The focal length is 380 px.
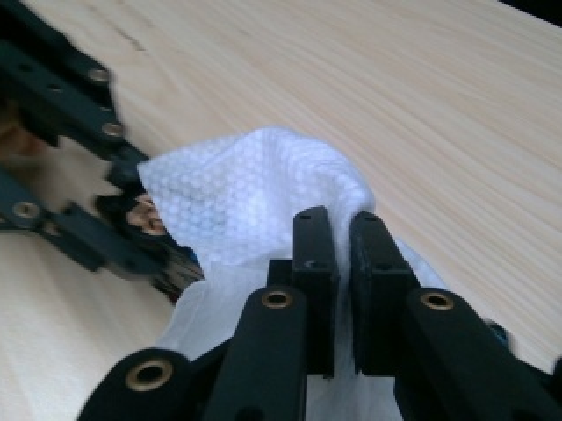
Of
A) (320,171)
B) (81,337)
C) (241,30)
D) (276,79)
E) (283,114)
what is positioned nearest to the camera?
(320,171)

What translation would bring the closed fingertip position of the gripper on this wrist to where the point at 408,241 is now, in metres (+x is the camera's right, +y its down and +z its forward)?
(0.054, 0.008, 0.087)

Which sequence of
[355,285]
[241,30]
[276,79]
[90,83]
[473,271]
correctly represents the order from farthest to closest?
[241,30] → [276,79] → [473,271] → [90,83] → [355,285]

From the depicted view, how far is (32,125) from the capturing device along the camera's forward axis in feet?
0.567

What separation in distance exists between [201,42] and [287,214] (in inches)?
9.69

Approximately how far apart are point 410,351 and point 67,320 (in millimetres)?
156

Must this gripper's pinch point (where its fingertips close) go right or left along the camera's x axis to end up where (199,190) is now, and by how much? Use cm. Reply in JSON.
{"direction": "left", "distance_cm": 3.8}

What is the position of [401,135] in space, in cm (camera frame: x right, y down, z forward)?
(8.0, -4.9, 24.8)

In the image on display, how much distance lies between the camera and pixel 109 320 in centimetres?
17.0

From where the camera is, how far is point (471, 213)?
0.211 metres

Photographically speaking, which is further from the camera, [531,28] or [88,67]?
[531,28]

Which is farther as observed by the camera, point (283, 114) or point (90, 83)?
point (283, 114)

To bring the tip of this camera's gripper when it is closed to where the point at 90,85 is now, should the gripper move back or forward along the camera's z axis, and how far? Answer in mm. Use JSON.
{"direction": "forward", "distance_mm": 33}

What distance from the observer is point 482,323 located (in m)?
0.061

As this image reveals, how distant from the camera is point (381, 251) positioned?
0.080 m

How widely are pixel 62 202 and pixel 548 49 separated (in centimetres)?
39.6

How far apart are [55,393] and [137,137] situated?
14.6cm

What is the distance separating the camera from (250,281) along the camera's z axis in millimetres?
104

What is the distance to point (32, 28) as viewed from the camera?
137 millimetres

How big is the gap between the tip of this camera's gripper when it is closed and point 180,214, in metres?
0.043

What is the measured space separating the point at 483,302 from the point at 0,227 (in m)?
0.201

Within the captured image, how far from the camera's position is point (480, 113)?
267mm

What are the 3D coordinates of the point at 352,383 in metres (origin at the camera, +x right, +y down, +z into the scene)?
(0.016, 0.039, 0.085)

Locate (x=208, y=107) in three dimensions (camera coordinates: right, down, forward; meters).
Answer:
(-0.049, -0.069, 0.259)

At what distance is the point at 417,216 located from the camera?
20.9cm

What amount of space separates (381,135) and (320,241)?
0.182m
